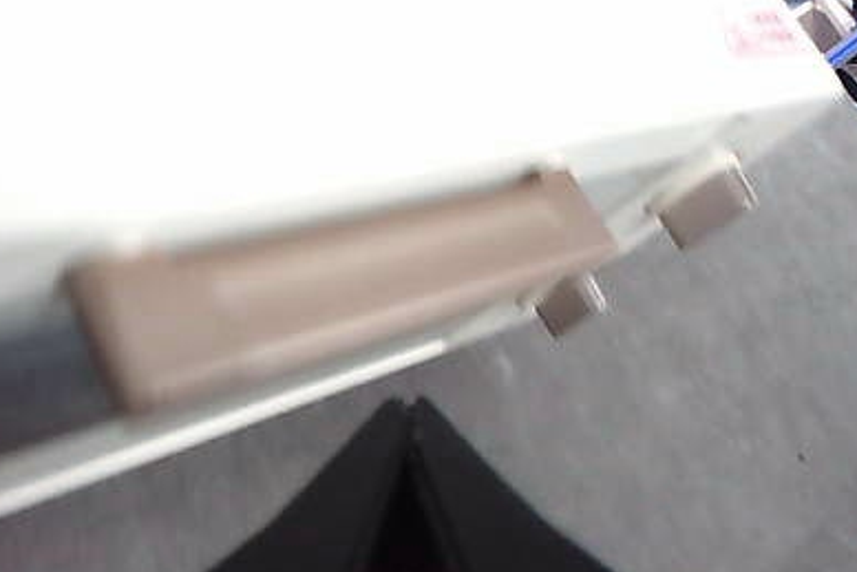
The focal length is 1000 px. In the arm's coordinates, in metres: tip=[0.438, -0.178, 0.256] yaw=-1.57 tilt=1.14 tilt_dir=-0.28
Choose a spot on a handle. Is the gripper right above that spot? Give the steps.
Handle: pixel (347, 281)
Spot straight below the gripper: (287, 570)
Error right in the image: about 0.011 m
Error up in the image: about 0.061 m
Image right, in the arm's axes = (cos(yaw), sin(yaw)) = (cos(-1.57), sin(-1.57)) = (0.001, -1.000)
Image up, in the arm's axes = (-sin(yaw), cos(yaw)) = (1.000, 0.001)
Move = error right * image right + error up * image up = 0.011 * (0.001, -1.000) + 0.061 * (1.000, 0.001) = (0.061, -0.011) m
New position = tip + move = (0.438, -0.178) + (0.061, -0.011) = (0.499, -0.189) m
Distance to move = sqrt(0.061^2 + (-0.011)^2) = 0.062 m
Lined up (within 0.02 m)? 0.062 >= 0.02, so no
